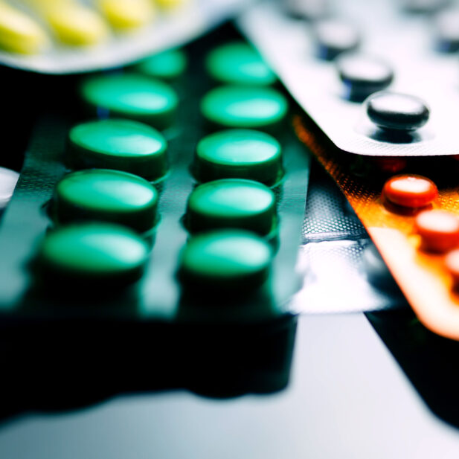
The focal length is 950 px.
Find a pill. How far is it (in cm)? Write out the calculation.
Pixel: (92, 256)
Edges: (38, 257), (147, 255)
Apparent size = sqrt((147 - 38)**2 + (257 - 255)**2) = 109 px
Physical size ~ 1.2 cm
Distance = focal length * physical size / apparent size = 950 * 1.2 / 109 = 10.5 cm
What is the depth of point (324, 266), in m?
0.113
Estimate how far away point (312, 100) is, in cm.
13.3
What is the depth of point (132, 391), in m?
0.099
